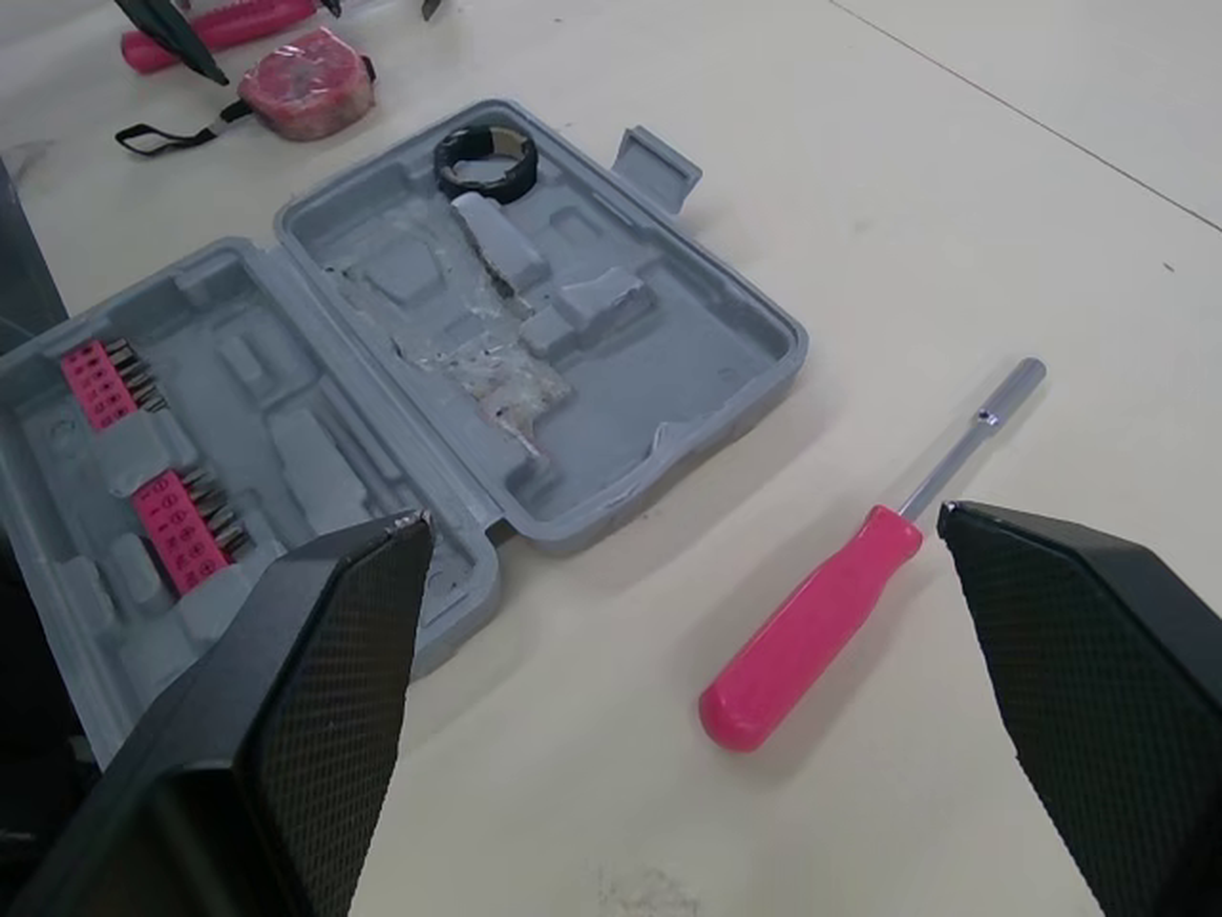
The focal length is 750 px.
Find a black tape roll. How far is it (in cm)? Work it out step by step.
Position in the image: (482, 142)
Edge pixels: (434, 165), (537, 165)
Apparent span = 537 - 434 = 103 px
Real span ≈ 4.4 cm
Depth = focal length * real span / apparent span = 750 * 4.4 / 103 = 32.0 cm
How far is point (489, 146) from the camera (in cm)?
33.4
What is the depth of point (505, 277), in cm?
28.7
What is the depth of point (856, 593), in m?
0.21
